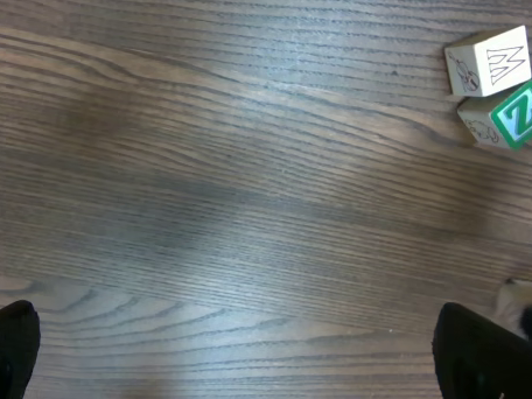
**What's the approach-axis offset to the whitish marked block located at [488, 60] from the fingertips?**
Around 14.6 cm forward.

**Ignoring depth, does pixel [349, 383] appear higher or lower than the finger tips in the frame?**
Pixel [349, 383] is lower in the frame.

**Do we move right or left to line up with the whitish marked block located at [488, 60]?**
I'd say right.

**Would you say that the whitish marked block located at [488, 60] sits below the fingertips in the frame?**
No.

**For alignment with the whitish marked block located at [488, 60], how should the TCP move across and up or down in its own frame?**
Move the gripper 14.2 cm right and 4.5 cm up.

